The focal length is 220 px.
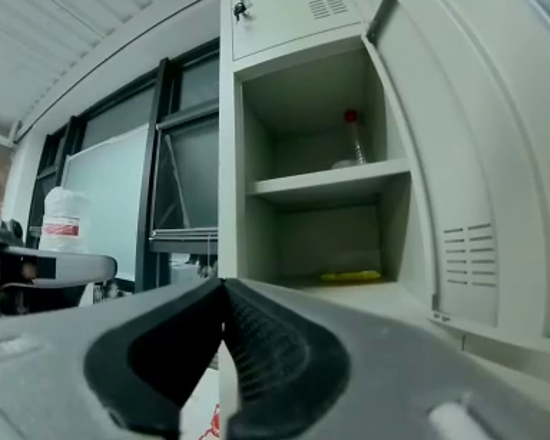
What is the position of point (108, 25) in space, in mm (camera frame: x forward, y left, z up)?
(1017, 1415, 1683)

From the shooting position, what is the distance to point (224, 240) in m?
0.320

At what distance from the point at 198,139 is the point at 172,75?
762mm

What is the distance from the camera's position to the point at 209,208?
1.307 meters

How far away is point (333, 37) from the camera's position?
0.290m

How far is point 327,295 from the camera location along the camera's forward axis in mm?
446

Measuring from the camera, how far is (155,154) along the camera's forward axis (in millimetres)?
1261

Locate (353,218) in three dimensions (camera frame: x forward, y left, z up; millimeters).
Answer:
(652, -231, 0)

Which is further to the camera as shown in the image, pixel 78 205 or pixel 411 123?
pixel 78 205

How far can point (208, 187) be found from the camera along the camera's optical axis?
131.4cm

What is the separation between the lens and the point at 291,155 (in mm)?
692

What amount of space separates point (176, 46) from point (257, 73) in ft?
5.274

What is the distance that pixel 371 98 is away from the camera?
42.1cm

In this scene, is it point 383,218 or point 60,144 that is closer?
point 383,218

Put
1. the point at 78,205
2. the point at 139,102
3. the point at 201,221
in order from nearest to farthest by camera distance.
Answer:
the point at 78,205, the point at 201,221, the point at 139,102

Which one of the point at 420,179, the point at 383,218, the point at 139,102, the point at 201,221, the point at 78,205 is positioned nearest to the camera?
the point at 420,179

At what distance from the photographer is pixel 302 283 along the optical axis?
0.578m

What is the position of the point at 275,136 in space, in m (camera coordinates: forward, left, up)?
(0.676, -0.009, 0.269)

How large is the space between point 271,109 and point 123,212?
4.808 feet

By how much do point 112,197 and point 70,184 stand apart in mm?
945

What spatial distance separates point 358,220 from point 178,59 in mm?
1846

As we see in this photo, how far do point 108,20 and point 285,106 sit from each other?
2050mm

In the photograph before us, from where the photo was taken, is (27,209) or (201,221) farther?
(27,209)
